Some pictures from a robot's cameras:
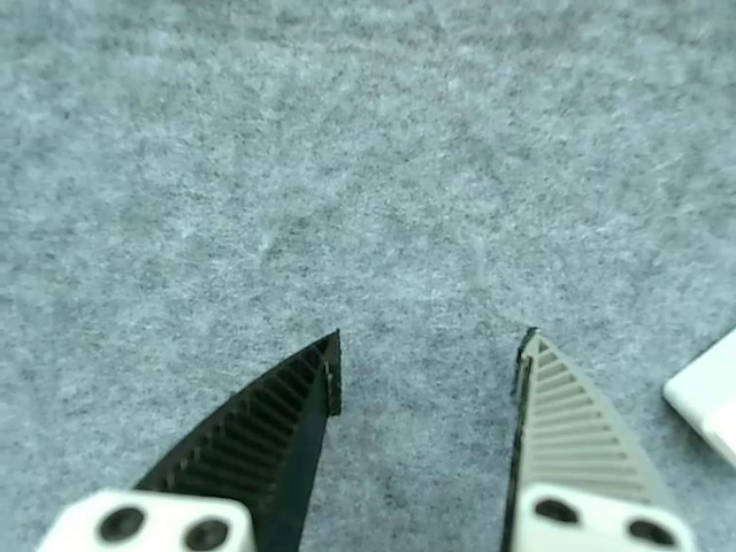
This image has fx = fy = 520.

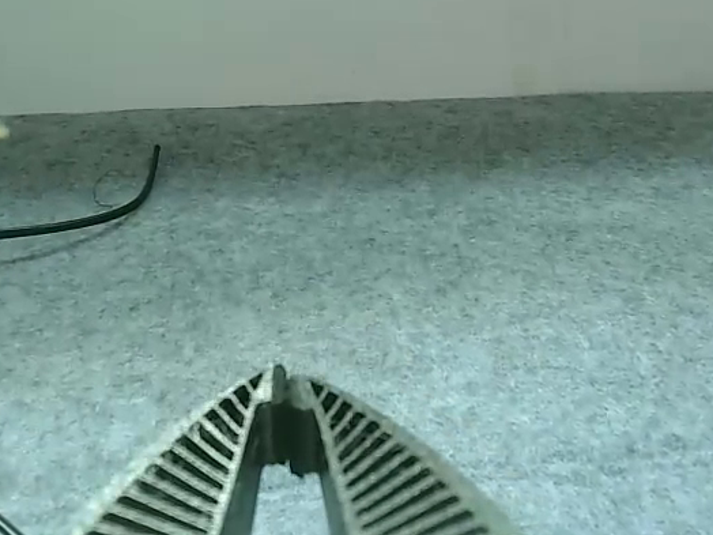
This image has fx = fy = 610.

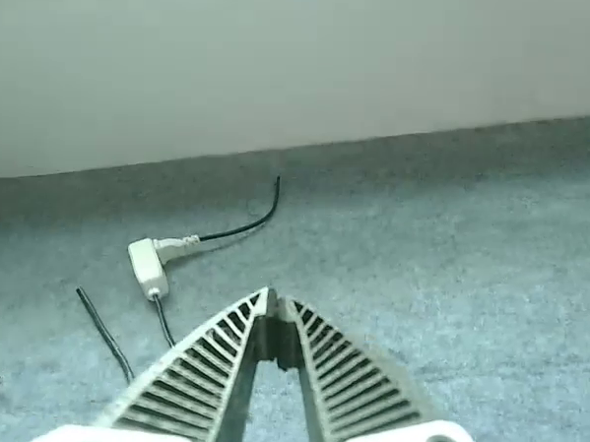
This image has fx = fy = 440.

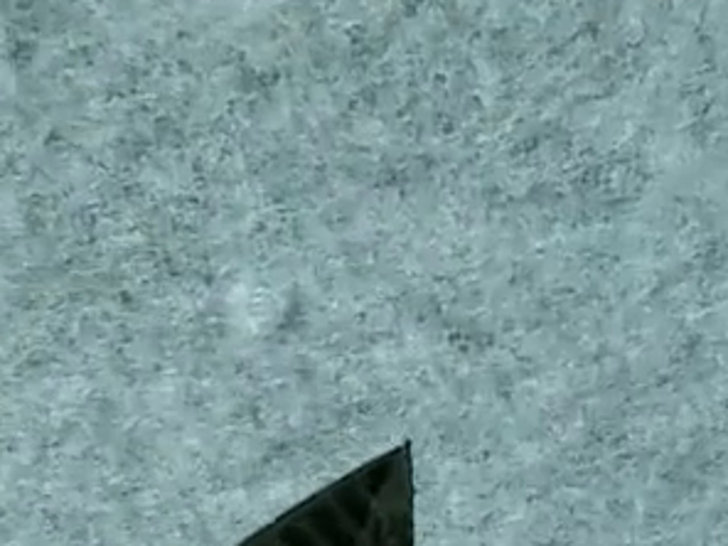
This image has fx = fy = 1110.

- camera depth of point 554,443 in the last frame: 196 millimeters.
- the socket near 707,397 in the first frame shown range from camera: 126 millimeters.
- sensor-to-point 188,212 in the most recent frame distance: 178 millimeters.
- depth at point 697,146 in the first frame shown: 122 millimeters.
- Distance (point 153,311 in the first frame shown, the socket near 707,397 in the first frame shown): 139 millimeters.
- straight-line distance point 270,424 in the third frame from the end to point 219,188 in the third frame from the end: 257 millimeters.
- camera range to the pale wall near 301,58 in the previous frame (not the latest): 449 millimeters.
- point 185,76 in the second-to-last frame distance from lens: 462 millimeters.
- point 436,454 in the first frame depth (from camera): 147 millimeters.
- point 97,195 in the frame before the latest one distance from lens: 501 millimeters.
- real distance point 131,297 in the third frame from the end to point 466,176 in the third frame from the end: 203 millimeters.
